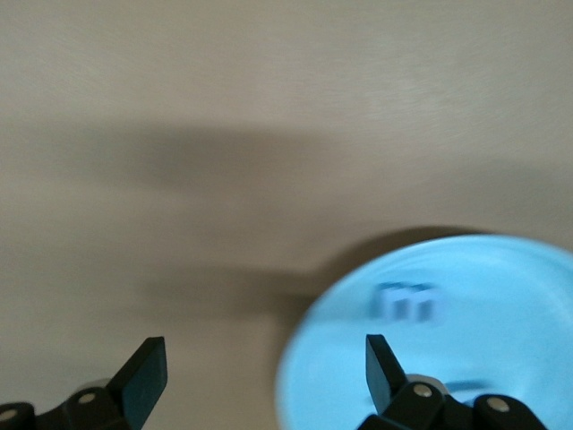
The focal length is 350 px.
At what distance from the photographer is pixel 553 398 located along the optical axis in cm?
21.0

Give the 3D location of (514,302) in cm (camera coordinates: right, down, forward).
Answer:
(13.0, 4.9, 19.8)

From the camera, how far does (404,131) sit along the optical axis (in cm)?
18.3

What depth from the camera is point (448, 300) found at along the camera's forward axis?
0.200 metres

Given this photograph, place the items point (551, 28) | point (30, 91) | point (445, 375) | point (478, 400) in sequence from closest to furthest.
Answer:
point (478, 400)
point (551, 28)
point (30, 91)
point (445, 375)

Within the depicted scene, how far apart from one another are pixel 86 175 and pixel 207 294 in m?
0.099

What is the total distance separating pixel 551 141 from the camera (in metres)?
0.180

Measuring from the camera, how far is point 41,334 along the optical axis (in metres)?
0.228

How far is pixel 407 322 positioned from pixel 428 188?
0.080 meters

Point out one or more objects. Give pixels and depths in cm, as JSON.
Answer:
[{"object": "blurred blue letter", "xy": [407, 302], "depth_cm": 20.1}]

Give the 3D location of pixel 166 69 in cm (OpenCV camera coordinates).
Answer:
(-6.5, -7.7, 18.2)

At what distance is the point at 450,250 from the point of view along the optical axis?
0.597 feet

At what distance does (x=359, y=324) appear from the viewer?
0.676 feet

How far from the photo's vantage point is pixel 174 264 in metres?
0.210

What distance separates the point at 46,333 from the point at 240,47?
0.219 m

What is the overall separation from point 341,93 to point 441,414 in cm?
14.7

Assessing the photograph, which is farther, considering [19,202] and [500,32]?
[19,202]

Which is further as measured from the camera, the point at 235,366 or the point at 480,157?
the point at 235,366
